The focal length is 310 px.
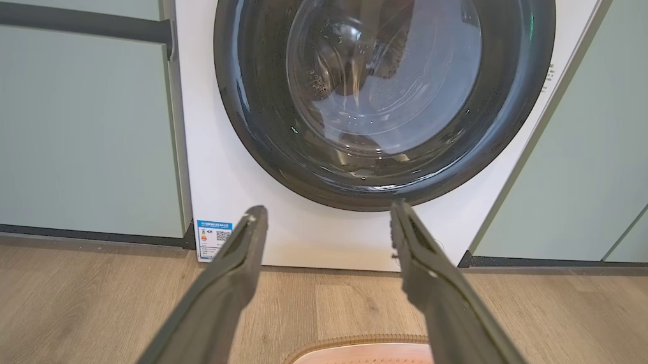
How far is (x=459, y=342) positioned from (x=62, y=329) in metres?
0.740

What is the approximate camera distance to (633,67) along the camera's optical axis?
51.1 centimetres

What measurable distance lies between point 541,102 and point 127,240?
2.815 feet

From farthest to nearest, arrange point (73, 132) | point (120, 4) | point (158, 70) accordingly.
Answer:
point (73, 132) > point (158, 70) > point (120, 4)

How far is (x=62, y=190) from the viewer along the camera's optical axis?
1.903ft

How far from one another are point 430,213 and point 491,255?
0.257 metres

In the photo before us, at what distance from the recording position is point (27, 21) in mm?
416

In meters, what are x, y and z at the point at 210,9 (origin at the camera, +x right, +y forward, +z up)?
(-0.151, 0.413, 0.230)

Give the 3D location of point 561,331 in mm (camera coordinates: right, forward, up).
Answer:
(561, 705, -356)

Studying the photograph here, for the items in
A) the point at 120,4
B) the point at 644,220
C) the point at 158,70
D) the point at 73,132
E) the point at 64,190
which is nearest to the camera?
the point at 120,4

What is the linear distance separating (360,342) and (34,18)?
64.3 cm

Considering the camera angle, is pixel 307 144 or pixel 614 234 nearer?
pixel 307 144

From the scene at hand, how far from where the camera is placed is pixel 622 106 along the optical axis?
0.554 meters

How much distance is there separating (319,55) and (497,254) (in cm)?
64.4

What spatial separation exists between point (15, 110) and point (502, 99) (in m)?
0.773

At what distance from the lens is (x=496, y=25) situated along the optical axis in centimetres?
43.3

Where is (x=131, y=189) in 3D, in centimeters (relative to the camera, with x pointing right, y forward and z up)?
(-35.6, 58.8, -1.4)

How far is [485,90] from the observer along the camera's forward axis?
48.3cm

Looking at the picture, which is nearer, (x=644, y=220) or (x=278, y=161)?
(x=278, y=161)

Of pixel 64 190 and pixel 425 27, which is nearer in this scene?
pixel 425 27

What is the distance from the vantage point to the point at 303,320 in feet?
2.106

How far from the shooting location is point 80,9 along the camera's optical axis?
1.350 feet

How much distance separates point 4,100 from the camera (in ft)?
1.565
